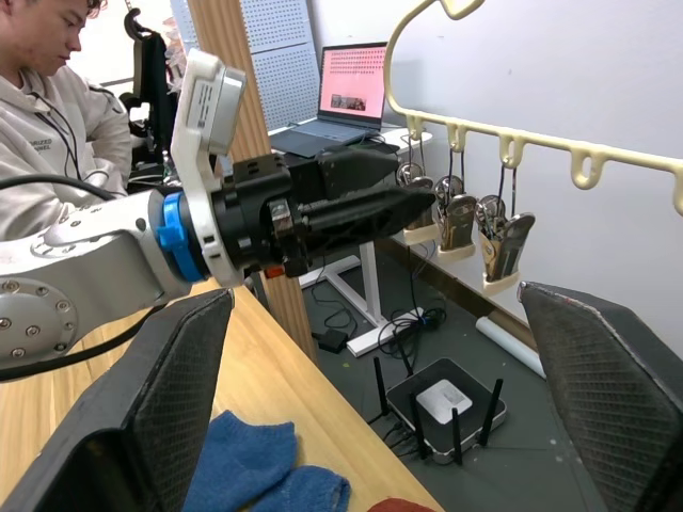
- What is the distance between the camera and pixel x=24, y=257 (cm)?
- Roughly 20.0 cm.
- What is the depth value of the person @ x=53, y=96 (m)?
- Roughly 0.896 m.
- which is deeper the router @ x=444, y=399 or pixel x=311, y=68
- Pixel x=311, y=68.
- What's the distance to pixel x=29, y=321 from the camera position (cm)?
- Roughly 19.3 cm.
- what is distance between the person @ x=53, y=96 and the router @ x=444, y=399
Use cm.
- Roughly 113.1 cm.
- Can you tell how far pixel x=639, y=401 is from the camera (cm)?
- Roughly 6.5 cm.
